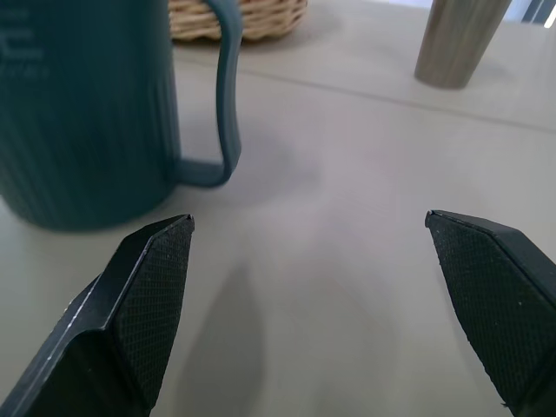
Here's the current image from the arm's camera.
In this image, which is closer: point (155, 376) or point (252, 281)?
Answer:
point (155, 376)
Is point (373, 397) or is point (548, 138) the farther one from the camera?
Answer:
point (548, 138)
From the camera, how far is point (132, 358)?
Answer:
0.061 m
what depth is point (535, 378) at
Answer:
0.061 m
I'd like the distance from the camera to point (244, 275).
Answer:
0.130 m
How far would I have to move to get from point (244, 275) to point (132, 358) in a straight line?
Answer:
0.070 m
